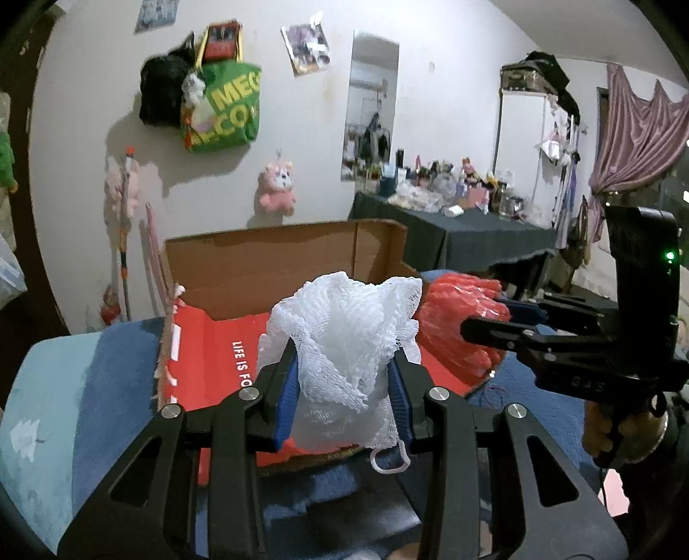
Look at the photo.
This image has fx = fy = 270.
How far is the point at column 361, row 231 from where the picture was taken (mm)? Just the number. 409
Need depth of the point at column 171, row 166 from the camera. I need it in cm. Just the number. 92.6
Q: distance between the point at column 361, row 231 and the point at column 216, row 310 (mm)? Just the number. 252
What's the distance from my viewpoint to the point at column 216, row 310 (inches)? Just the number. 14.2
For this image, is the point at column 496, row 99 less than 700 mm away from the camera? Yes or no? No
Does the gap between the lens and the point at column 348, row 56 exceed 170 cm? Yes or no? No
